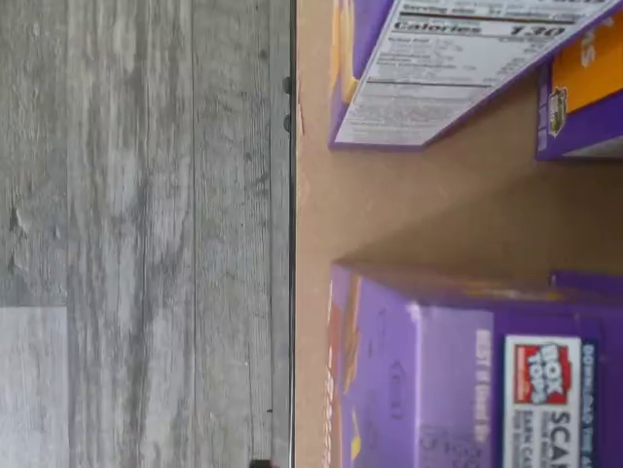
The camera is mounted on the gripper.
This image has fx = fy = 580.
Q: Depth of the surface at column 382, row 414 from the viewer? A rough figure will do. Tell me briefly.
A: Estimated at 0.13 metres.
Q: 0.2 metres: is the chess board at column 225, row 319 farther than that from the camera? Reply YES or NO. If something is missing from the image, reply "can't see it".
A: can't see it
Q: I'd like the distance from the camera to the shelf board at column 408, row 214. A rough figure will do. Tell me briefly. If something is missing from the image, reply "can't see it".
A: 0.30 metres.
